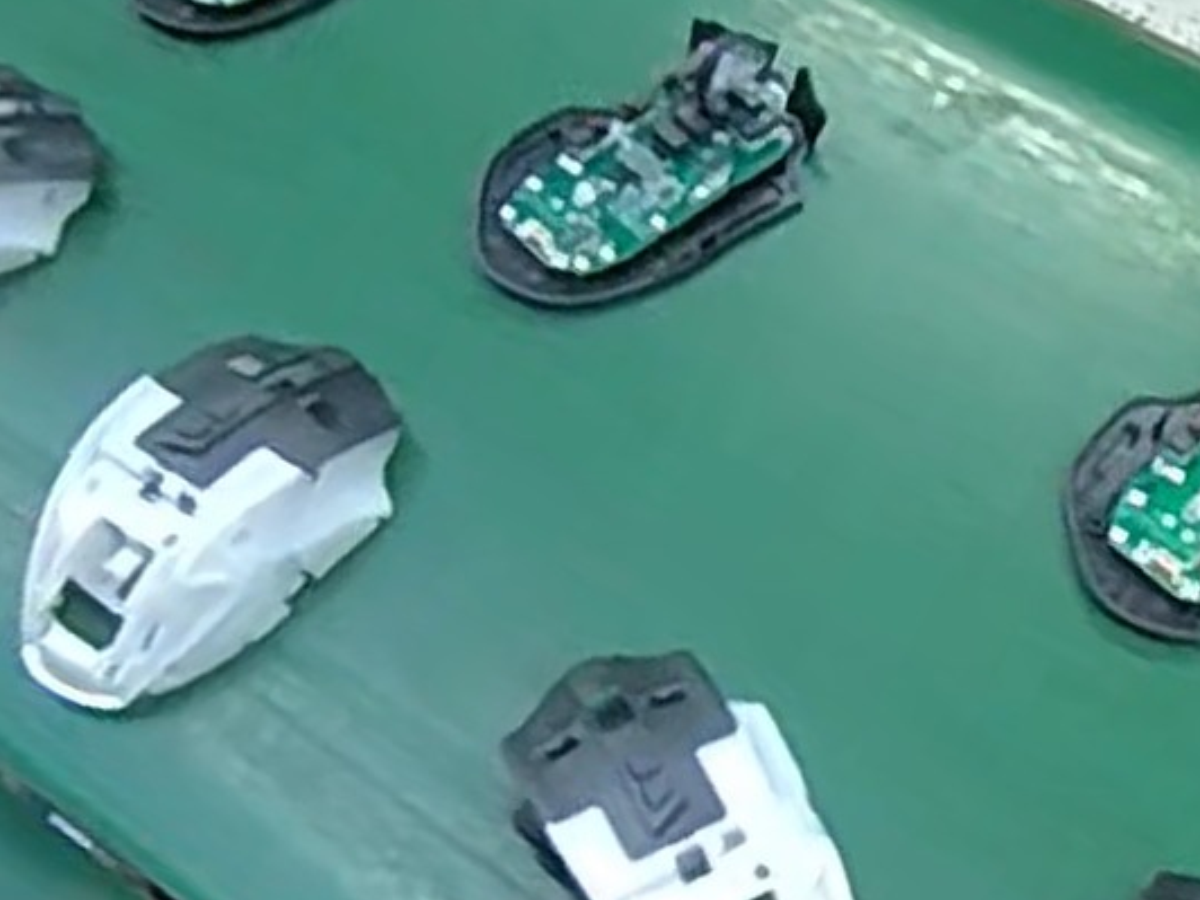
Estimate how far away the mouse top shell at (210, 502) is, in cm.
45.6
